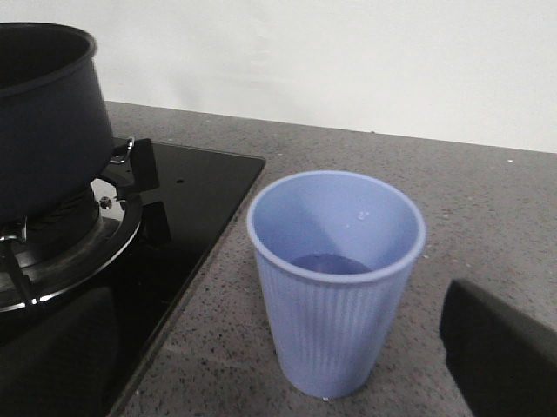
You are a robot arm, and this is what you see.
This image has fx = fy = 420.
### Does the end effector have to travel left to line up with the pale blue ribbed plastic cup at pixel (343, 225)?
No.

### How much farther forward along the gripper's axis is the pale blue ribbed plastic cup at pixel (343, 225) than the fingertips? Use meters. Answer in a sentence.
Depth-wise, along the approach, the pale blue ribbed plastic cup at pixel (343, 225) lies in front of the fingers by 0.124 m.

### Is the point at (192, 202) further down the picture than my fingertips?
No.

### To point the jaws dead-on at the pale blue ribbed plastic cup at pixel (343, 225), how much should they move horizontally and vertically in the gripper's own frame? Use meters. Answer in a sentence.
The in-plane displacement from the gripper axis to the pale blue ribbed plastic cup at pixel (343, 225) amounts to 0.036 m right and 0.029 m down.

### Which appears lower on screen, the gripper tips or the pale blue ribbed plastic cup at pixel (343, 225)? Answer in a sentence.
The gripper tips are lower in the shot.

